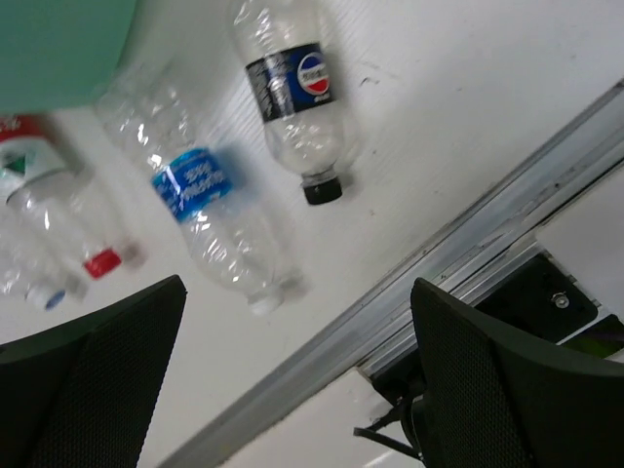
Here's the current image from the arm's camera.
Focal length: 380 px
Prompt: How far off is pixel x=323, y=72 from whoever took this picture?
Response: 10.3 inches

Prompt: Estimate the distance that separates pixel x=582, y=319 and pixel x=115, y=134.
Response: 17.6 inches

Prompt: Estimate the real-world distance between pixel x=249, y=108 and pixel x=543, y=398.
Response: 12.1 inches

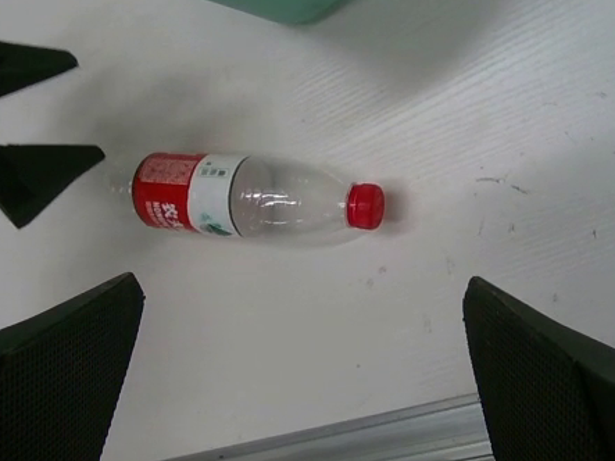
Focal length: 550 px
Prompt: How far off is pixel x=339, y=445 from whoever took this picture?
Response: 17.7 inches

Prompt: Estimate the distance that separates pixel x=578, y=152 and pixel x=353, y=304.
Response: 7.7 inches

Prompt: Estimate the real-world distance between pixel x=339, y=445 and pixel x=383, y=53.
Response: 12.3 inches

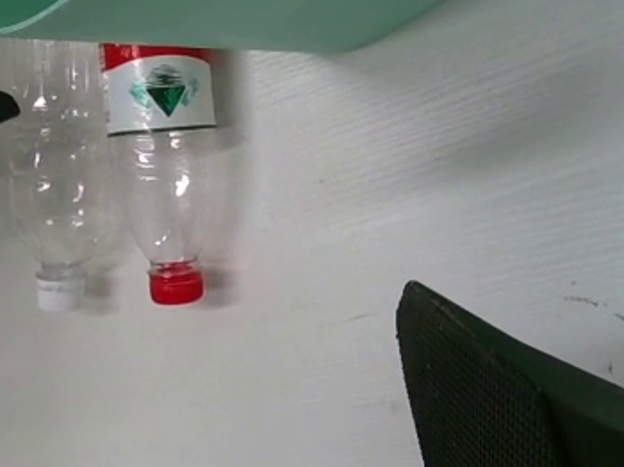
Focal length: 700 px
Prompt: How far off is pixel x=91, y=401 from whoever took this picture?
Response: 19.3 inches

Prompt: Estimate the distance that separates pixel x=184, y=179 and pixel x=562, y=54.
Response: 8.2 inches

Prompt: Estimate the real-world distance between pixel x=303, y=132 and pixel x=303, y=287.
Response: 3.6 inches

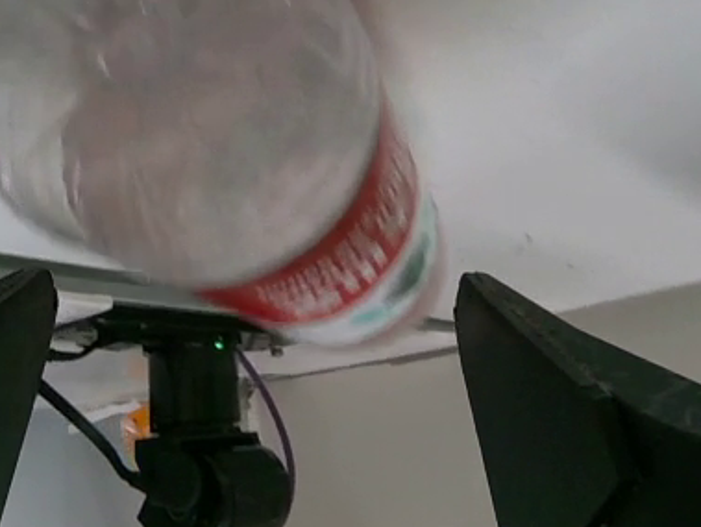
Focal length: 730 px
Prompt: How far off is pixel x=670, y=224 from whoever took this picture?
Response: 15.9 inches

Prompt: Estimate the distance that separates pixel x=50, y=248 and pixel x=39, y=361.
Response: 7.1 inches

Prompt: Estimate the real-world distance between pixel x=640, y=331 and pixel x=670, y=224.
Response: 9.5 inches

